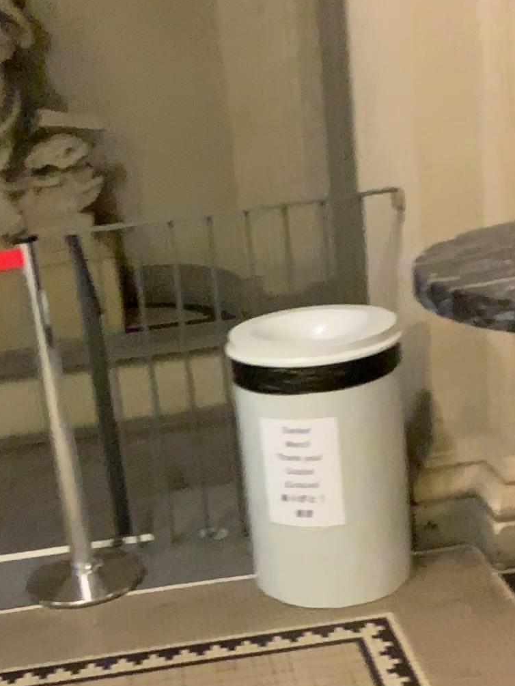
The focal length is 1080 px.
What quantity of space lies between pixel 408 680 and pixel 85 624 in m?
0.93

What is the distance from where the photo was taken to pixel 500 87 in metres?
2.79

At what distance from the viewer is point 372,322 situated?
2.77 m

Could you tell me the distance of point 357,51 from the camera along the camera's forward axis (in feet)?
9.69

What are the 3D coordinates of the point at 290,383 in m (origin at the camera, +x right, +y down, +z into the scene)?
(0.08, 0.10, 2.69)

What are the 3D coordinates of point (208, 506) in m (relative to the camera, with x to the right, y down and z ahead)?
(-0.16, 0.53, 3.48)

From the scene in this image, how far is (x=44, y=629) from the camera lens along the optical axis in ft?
9.44

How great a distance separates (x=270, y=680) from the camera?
2519 millimetres

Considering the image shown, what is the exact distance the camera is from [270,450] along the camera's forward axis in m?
2.75

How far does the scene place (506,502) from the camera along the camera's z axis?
2.96 metres

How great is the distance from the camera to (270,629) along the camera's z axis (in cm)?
275

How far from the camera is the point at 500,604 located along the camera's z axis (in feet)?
9.06

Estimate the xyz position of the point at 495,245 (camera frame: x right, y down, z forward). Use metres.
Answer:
(0.33, -0.13, 1.55)
